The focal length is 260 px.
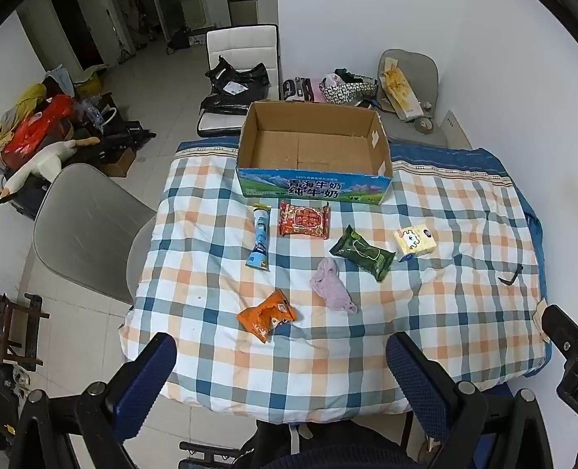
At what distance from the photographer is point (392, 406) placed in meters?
0.390

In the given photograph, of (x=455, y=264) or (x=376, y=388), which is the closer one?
(x=376, y=388)

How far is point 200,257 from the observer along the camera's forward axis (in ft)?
1.703

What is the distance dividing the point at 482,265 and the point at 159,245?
837 mm

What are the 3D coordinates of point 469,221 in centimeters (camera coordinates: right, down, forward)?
(49.2, -4.8, 56.6)

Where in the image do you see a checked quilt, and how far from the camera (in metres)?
[445, 309], 0.482 metres

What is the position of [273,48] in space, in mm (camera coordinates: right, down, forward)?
(-76, -1053, 1151)

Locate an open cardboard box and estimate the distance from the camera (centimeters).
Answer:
(314,185), 54.8 centimeters

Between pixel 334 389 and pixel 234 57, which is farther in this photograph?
pixel 234 57

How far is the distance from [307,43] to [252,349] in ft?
4.895

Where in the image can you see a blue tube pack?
(260, 237)

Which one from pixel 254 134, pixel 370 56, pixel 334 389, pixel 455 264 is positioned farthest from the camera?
pixel 370 56

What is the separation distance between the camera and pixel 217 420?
933 mm

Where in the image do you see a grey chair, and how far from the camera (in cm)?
(88, 230), 65.9 cm

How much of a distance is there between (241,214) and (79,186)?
592 millimetres

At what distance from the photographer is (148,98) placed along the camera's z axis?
7.153ft

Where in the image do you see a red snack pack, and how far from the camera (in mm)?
(304,219), 562 mm

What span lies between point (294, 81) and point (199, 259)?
1.243 meters

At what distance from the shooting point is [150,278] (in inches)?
20.00

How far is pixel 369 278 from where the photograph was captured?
0.514 metres

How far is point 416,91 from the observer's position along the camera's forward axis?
3.986ft

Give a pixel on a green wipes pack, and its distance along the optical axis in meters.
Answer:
[363, 253], 0.499 meters

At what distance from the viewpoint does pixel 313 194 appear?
58.4cm
